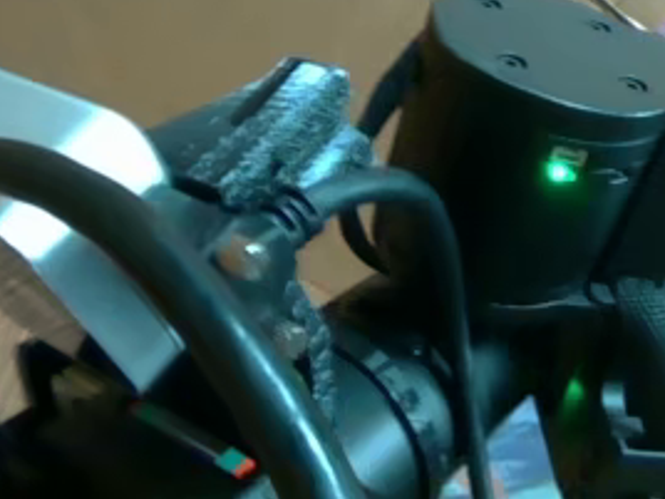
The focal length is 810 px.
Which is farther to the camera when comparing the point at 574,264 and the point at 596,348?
the point at 596,348

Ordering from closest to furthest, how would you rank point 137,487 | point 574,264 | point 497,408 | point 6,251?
point 6,251 < point 137,487 < point 574,264 < point 497,408

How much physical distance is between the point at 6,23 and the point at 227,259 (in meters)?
0.757

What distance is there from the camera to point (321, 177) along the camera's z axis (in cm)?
12.5

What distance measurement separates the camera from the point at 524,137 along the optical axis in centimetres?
16.2

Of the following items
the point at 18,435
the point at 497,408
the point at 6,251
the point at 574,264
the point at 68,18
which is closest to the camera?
the point at 6,251

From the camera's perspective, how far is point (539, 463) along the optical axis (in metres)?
1.127

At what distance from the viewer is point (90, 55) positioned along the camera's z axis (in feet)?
2.607

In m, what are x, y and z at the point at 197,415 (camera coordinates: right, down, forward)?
(-0.024, 0.030, 0.148)

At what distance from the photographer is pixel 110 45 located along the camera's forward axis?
78.9cm

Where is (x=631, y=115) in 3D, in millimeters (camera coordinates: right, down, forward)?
(61, -27, 160)

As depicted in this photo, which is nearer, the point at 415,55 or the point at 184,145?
the point at 184,145

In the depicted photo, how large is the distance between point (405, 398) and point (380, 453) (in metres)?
0.014

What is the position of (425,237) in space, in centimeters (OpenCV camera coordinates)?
(2.1, -0.3, 17.5)

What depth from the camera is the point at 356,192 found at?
0.129 meters

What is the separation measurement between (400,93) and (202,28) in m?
0.627

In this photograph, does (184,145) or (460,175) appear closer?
(184,145)

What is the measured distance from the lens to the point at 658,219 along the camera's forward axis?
0.619ft

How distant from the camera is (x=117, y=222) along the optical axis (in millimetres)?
87

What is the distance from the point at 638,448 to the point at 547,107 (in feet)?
0.325

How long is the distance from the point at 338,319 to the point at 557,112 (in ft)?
0.237

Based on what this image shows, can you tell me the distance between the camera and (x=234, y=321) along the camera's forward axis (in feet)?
0.252

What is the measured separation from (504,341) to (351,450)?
2.29 inches
